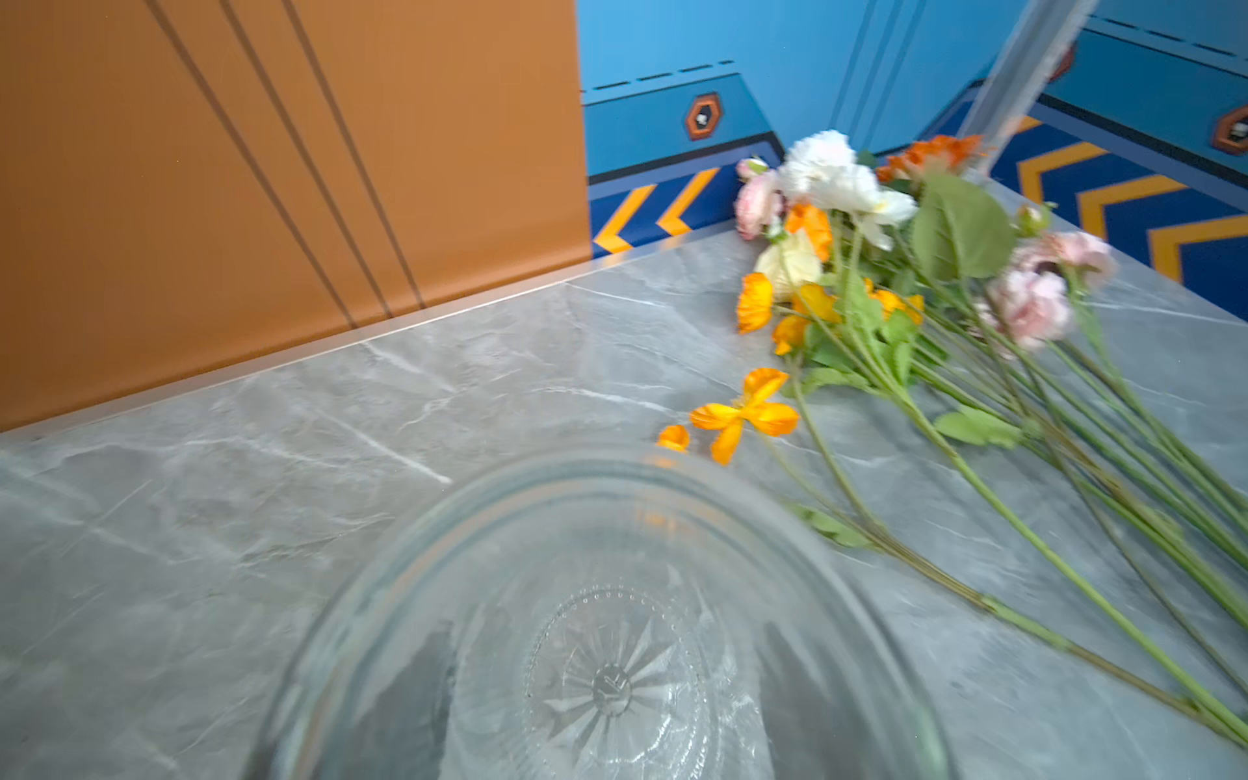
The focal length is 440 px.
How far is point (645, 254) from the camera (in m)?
0.508
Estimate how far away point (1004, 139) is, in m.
0.612
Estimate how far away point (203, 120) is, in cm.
31.5
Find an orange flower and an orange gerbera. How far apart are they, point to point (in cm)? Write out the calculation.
Orange flower: at (756, 288), depth ≈ 39.3 cm
Orange gerbera: at (812, 223), depth ≈ 44.8 cm
Difference in the image plane ≈ 10.6 cm
Depth difference = 44.8 - 39.3 = 5.5 cm
Total distance = √(difference in the image plane² + depth difference²) = √(10.6² + 5.5²) = 11.9 cm
